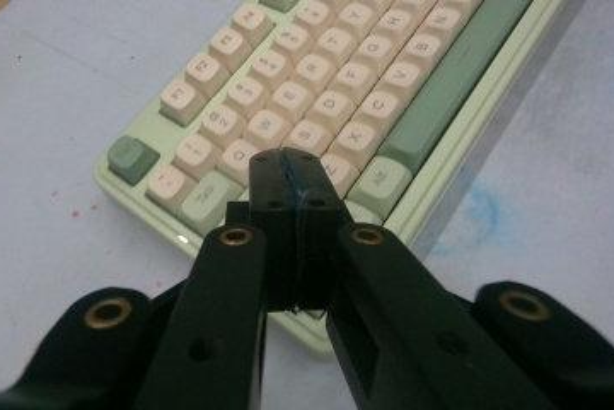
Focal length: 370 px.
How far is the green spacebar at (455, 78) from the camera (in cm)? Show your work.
Physical size ≈ 1.8 cm
Endpoints: (438, 66), (472, 90)
Apparent size = √((472 − 438)² + (90 − 66)²) = 42 px
Distance = focal length × physical size ÷ apparent size = 370 × 1.8 ÷ 42 = 15.9 cm
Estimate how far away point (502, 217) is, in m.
0.158
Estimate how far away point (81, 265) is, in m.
0.195
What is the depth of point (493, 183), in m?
0.165
